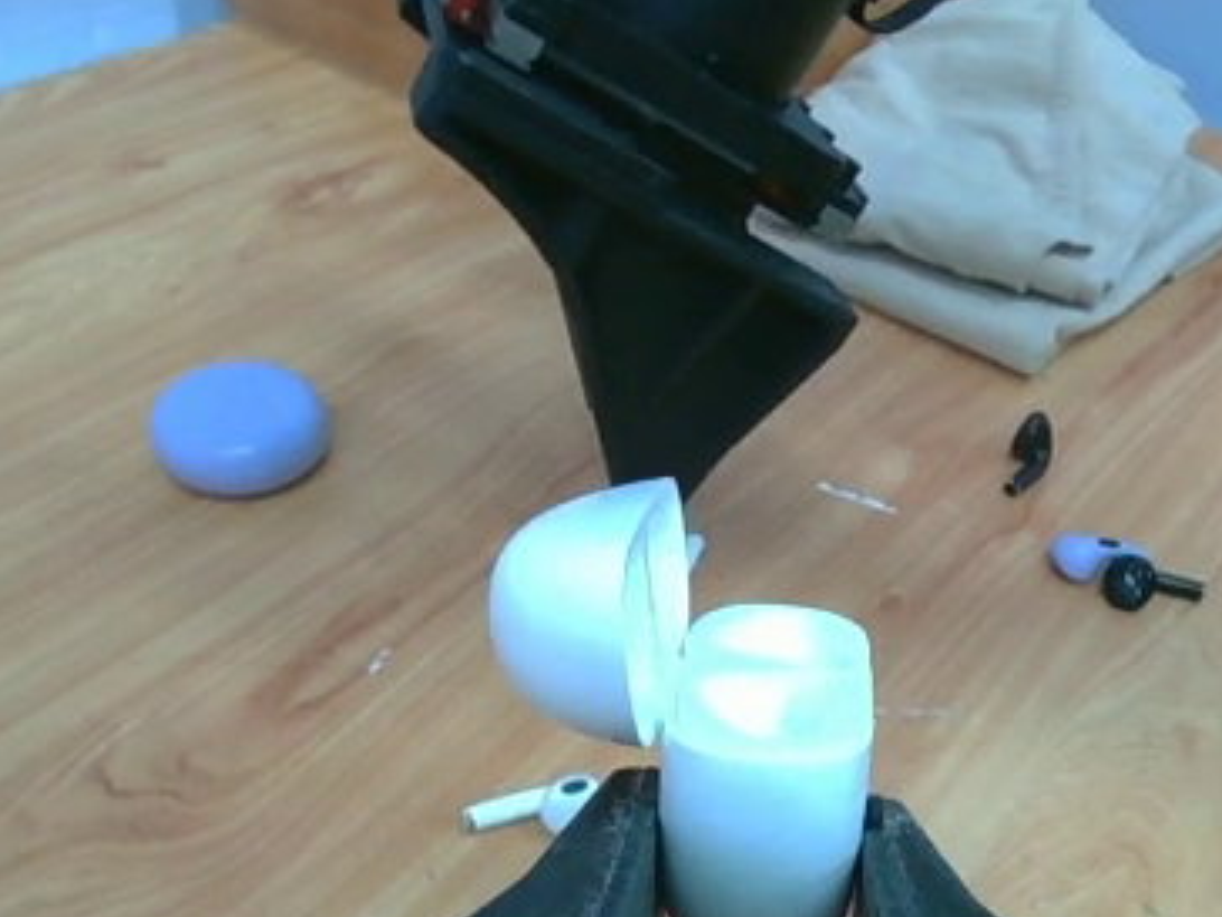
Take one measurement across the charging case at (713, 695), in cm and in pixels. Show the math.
True size ≈ 4.6 cm
Opposite edges: (578, 497), (847, 891)
Size in pixels = sqrt((847 - 578)^2 + (891 - 497)^2) = 477 px
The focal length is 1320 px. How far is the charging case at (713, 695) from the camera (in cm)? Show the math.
Distance from the camera = focal length * true size / size in pixels = 1320 * 4.6 / 477 = 12.7 cm
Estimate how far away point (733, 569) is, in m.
0.39
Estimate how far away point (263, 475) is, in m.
0.37
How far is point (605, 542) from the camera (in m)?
0.12
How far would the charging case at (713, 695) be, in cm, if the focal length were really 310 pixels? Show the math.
Distance from the camera = focal length * true size / size in pixels = 310 * 4.6 / 477 = 3.0 cm
